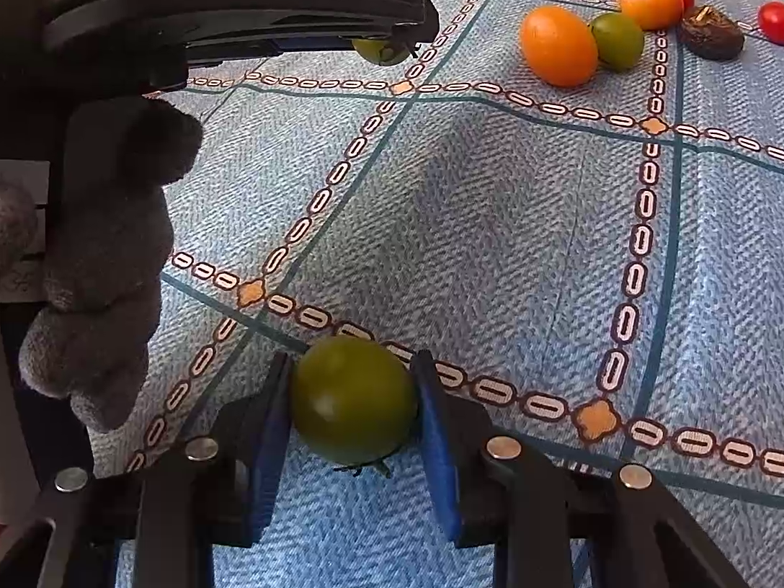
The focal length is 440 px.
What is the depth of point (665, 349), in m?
0.10
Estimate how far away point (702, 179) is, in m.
0.13
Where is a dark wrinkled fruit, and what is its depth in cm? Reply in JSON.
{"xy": [699, 21], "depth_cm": 15.6}
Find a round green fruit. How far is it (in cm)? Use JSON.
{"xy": [350, 392], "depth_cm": 10.0}
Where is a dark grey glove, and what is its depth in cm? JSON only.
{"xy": [98, 281], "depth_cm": 8.2}
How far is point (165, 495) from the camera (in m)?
0.06
